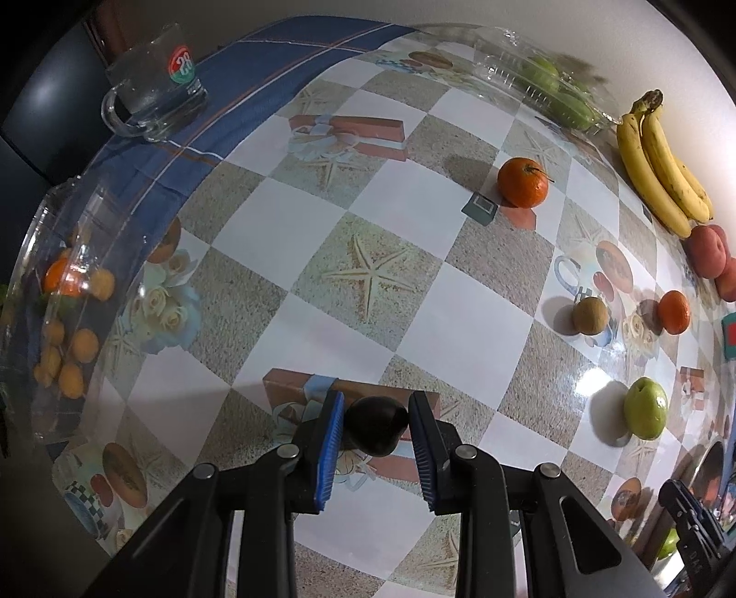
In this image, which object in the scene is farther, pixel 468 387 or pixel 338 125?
pixel 338 125

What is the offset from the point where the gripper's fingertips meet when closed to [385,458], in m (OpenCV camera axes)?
(0.007, 0.035, 0.003)

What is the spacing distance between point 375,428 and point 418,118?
8.83 inches

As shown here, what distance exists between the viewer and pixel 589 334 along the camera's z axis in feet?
0.470

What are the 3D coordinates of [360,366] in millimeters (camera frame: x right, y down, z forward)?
(-6, 22, 144)

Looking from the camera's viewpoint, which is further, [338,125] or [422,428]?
[338,125]

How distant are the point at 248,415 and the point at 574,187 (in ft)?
0.981

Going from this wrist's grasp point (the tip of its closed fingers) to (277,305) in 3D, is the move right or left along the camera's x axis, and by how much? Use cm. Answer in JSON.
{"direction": "left", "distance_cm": 5.2}

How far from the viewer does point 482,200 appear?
17.0cm

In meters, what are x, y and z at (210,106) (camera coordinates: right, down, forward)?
(-0.166, -0.223, 0.188)

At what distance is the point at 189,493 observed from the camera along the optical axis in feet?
0.174

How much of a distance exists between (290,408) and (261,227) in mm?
109

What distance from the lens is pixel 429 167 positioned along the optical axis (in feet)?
0.569

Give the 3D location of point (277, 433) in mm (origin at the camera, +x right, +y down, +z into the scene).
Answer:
(-50, 57, 134)

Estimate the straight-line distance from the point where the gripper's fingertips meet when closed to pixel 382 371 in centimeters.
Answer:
1.8

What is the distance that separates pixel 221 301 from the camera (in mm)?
148

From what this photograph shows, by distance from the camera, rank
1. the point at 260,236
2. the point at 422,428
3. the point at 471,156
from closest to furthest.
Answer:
the point at 422,428
the point at 260,236
the point at 471,156

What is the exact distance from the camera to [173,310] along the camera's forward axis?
0.145 metres

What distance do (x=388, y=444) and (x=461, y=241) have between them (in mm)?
123

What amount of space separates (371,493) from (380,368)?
0.223 feet

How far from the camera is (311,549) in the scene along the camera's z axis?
120 millimetres

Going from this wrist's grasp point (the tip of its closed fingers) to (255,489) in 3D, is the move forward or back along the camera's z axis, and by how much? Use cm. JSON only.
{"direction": "back", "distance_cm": 7.2}

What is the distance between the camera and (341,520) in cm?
12.5

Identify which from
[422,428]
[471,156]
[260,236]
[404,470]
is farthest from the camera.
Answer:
[471,156]

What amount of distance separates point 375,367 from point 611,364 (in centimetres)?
17.3

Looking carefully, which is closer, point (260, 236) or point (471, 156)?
point (260, 236)

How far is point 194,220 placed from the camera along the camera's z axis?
159 millimetres
